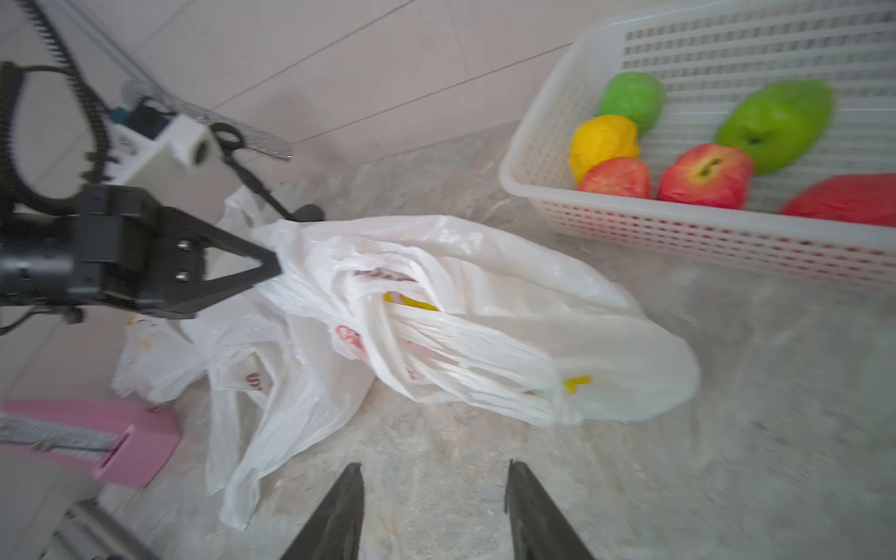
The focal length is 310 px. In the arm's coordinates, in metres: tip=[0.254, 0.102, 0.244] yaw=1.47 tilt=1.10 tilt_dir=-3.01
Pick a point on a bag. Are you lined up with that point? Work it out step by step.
Bag: at (477, 318)
Where the gripper would land if lowered vertically: (553, 497)
Gap right in the picture ≈ -0.010 m
Gap up in the picture ≈ 0.091 m
Picture right, in the arm's axes = (cos(yaw), sin(yaw)) = (cos(1.47), sin(1.47)) = (0.101, 0.995)
Picture up, in the arm's axes = (-sin(yaw), cos(yaw)) = (-0.995, 0.101)
Move = gap right · picture right + gap up · picture up = -0.010 · (0.101, 0.995) + 0.091 · (-0.995, 0.101) = (-0.092, -0.001) m
Target = tip + move = (0.254, 0.102) + (-0.092, -0.001) = (0.162, 0.101) m
Length of the move = √((-0.092)² + (-0.001)²) = 0.092 m
Lined up (within 0.02 m)? 0.092 ≥ 0.02, so no
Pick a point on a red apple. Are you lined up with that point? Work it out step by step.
Red apple: at (710, 173)
Where the gripper would land if lowered vertically: (553, 497)
Gap right in the picture ≈ 0.184 m
Gap up in the picture ≈ 0.218 m
Picture right, in the arm's axes = (cos(yaw), sin(yaw)) = (cos(1.47), sin(1.47)) = (0.101, 0.995)
Picture up, in the arm's axes = (-sin(yaw), cos(yaw)) = (-0.995, 0.101)
Move = gap right · picture right + gap up · picture up = 0.184 · (0.101, 0.995) + 0.218 · (-0.995, 0.101) = (-0.198, 0.205) m
Target = tip + move = (0.254, 0.102) + (-0.198, 0.205) = (0.056, 0.307) m
Length of the move = √((-0.198)² + 0.205²) = 0.285 m
Lined up (within 0.02 m)? 0.285 ≥ 0.02, so no
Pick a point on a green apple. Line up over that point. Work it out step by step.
Green apple: at (779, 121)
Where the gripper would land if lowered vertically: (553, 497)
Gap right in the picture ≈ 0.252 m
Gap up in the picture ≈ 0.261 m
Picture right, in the arm's axes = (cos(yaw), sin(yaw)) = (cos(1.47), sin(1.47)) = (0.101, 0.995)
Picture up, in the arm's axes = (-sin(yaw), cos(yaw)) = (-0.995, 0.101)
Move = gap right · picture right + gap up · picture up = 0.252 · (0.101, 0.995) + 0.261 · (-0.995, 0.101) = (-0.234, 0.277) m
Target = tip + move = (0.254, 0.102) + (-0.234, 0.277) = (0.020, 0.379) m
Length of the move = √((-0.234)² + 0.277²) = 0.363 m
Lined up already (within 0.02 m)? 0.363 ≥ 0.02, so no
